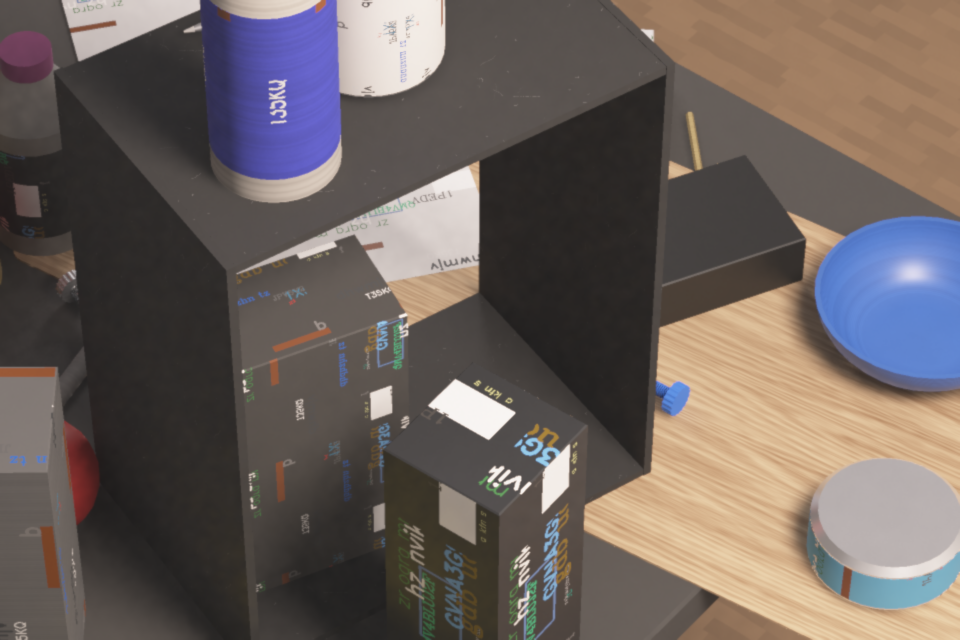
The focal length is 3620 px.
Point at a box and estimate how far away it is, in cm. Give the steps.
Position in the image: (725, 240)
Endpoints: (696, 171), (739, 300)
Apparent span = sqrt((739 - 696)**2 + (300 - 171)**2) = 136 px
Physical span ~ 8.4 cm
Depth = focal length * physical span / apparent span = 3620 * 8.4 / 136 = 223.6 cm
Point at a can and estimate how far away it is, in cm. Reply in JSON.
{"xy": [885, 533], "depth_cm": 193.7}
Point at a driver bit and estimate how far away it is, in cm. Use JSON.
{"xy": [693, 141], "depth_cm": 218.9}
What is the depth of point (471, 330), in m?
2.079
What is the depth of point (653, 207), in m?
1.863
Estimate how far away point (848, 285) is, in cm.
208.9
